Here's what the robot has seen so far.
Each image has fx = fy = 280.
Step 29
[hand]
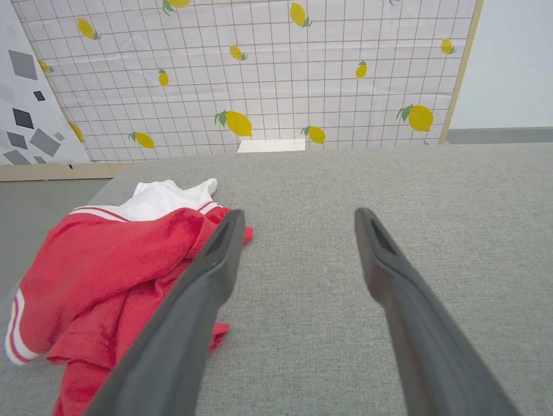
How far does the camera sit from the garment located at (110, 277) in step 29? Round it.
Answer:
20 centimetres
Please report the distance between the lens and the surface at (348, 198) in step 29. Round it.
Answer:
32 centimetres
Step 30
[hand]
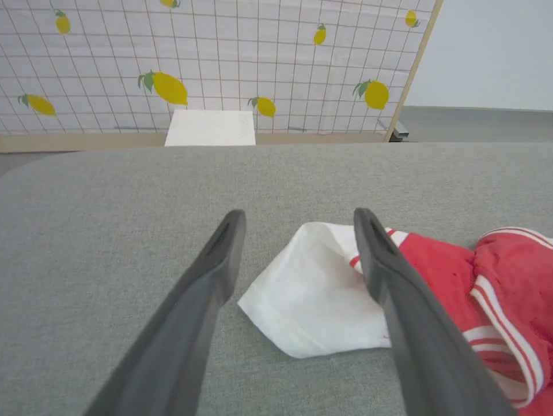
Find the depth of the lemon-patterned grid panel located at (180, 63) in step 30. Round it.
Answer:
70 centimetres
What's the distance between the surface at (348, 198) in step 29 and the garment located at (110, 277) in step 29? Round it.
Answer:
24 centimetres
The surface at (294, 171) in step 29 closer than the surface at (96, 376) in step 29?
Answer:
Nope
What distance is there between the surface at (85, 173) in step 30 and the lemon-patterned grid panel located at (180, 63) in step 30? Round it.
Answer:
52 centimetres
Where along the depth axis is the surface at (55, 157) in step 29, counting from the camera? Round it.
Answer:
105 centimetres
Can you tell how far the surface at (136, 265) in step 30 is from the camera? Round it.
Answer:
22 centimetres
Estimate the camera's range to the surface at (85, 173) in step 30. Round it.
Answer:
30 centimetres
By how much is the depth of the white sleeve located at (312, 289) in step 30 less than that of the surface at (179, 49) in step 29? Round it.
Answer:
59 centimetres
